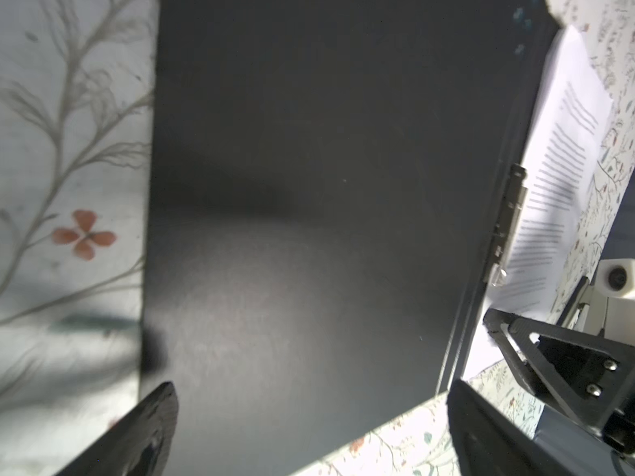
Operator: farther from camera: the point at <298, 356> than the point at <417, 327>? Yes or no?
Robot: no
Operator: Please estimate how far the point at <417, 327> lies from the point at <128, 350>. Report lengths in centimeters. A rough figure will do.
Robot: approximately 18 centimeters
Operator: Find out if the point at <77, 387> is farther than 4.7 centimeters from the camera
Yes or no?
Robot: yes
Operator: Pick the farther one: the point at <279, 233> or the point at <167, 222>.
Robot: the point at <279, 233>
